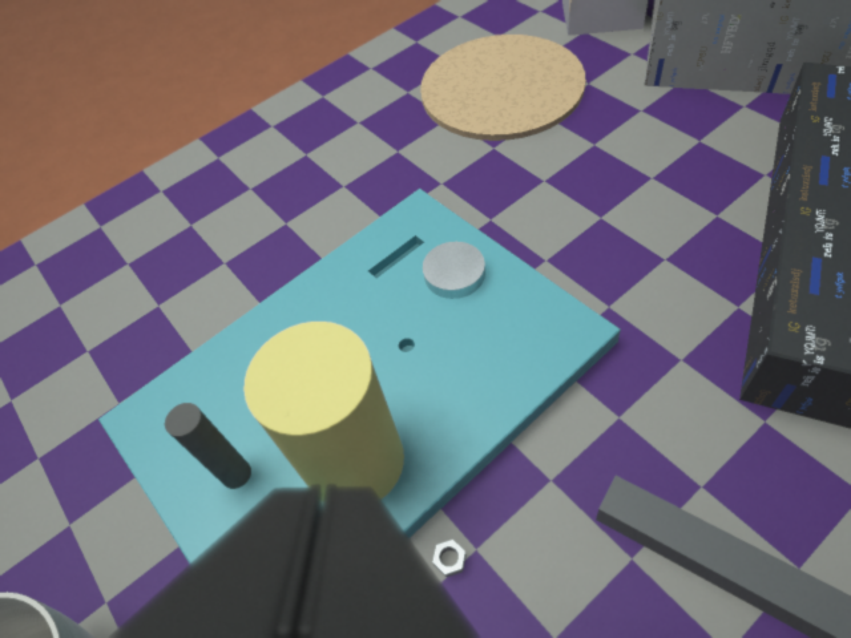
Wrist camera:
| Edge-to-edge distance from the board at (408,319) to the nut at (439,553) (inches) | 0.4 |
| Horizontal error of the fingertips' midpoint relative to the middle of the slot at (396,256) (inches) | 6.3 |
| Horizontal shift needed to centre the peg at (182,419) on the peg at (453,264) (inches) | 4.6 |
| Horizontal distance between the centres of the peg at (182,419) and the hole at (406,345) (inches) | 3.1 |
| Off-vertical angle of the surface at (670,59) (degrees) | 0 |
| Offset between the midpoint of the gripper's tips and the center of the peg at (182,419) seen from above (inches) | 3.8 |
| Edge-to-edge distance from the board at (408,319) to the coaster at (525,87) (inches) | 2.0 |
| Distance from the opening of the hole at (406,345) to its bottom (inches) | 0.2 |
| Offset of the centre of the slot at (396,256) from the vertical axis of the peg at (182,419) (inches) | 4.4 |
